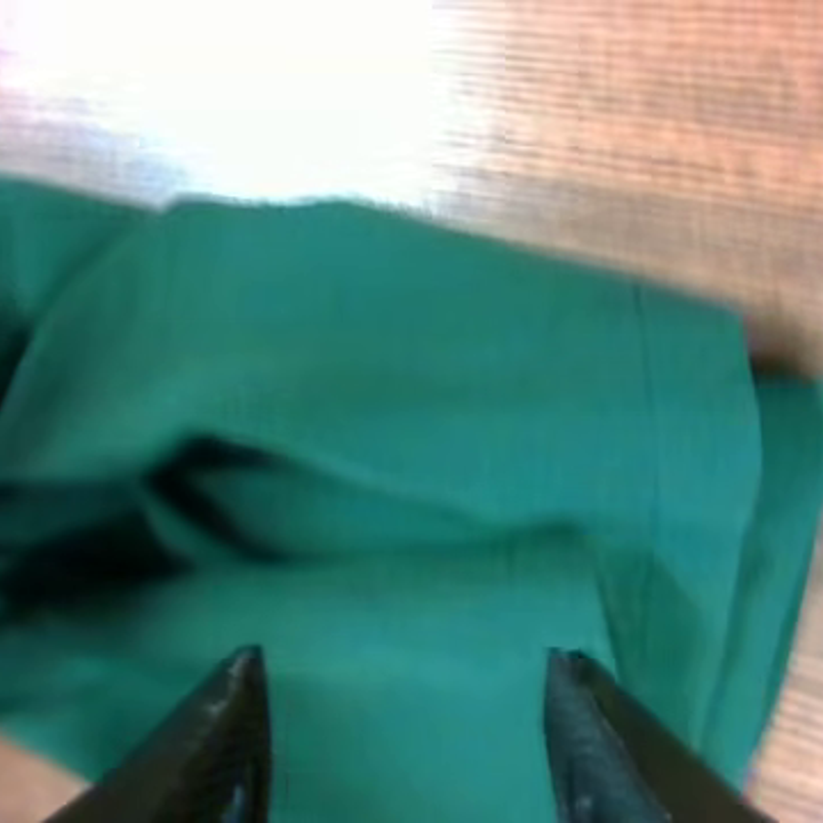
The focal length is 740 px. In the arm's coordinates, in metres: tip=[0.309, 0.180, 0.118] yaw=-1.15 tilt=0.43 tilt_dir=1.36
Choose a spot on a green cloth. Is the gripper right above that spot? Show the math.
Green cloth: pixel (115, 437)
Going straight down, the gripper lands at: (570, 470)
Error right in the picture ~ -0.141 m
Error up in the picture ~ 0.000 m
Picture right, in the arm's axes = (cos(yaw), sin(yaw)) = (cos(-1.15), sin(-1.15)) = (0.408, -0.913)
Picture up, in the arm's axes = (-sin(yaw), cos(yaw)) = (0.913, 0.408)
Move = error right * picture right + error up * picture up = -0.141 * (0.408, -0.913) + 0.000 * (0.913, 0.408) = (-0.058, 0.129) m
Goal = tip + move = (0.309, 0.180) + (-0.058, 0.129) = (0.251, 0.309) m
Distance to move = sqrt((-0.058)**2 + 0.129**2) = 0.141 m
Lined up (within 0.02 m)? 0.141 >= 0.02, so no
